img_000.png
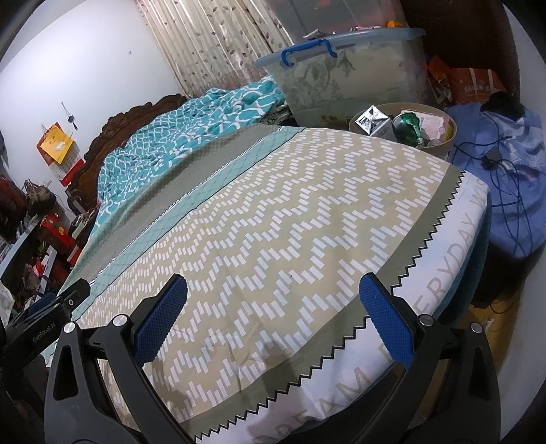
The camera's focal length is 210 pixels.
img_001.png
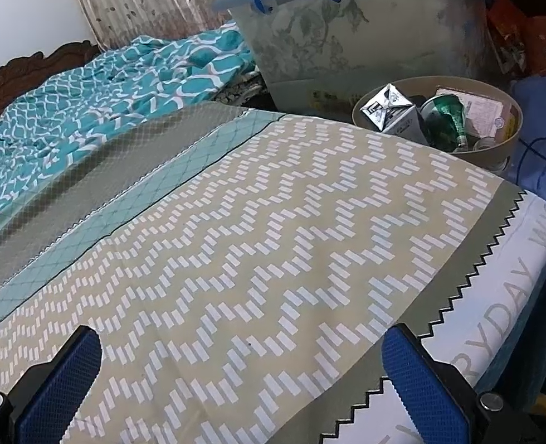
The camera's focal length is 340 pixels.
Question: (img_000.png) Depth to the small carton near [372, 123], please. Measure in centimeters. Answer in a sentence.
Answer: In camera coordinates, the small carton near [372, 123] has a depth of 26.5cm.

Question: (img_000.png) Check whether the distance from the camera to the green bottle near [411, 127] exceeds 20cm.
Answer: Yes

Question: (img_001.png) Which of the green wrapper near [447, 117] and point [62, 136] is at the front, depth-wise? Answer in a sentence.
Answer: Out of the green wrapper near [447, 117] and point [62, 136], closest to the camera is the green wrapper near [447, 117].

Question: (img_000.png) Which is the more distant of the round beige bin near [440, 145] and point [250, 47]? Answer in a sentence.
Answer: Comparing the round beige bin near [440, 145] with point [250, 47], the object at greater depth is point [250, 47].

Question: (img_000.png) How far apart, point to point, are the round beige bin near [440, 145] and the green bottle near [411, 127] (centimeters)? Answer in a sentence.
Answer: The round beige bin near [440, 145] and the green bottle near [411, 127] sit about 5.6cm from each other.

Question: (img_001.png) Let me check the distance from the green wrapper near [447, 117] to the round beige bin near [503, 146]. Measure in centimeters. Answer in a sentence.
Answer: The direct distance between the green wrapper near [447, 117] and the round beige bin near [503, 146] works out to 6.5cm.

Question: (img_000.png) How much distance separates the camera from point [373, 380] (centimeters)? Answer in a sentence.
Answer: The depth of point [373, 380] is 9.2cm.

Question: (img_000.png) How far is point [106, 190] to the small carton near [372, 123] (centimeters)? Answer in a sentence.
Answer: The direct distance between point [106, 190] and the small carton near [372, 123] works out to 193.7cm.

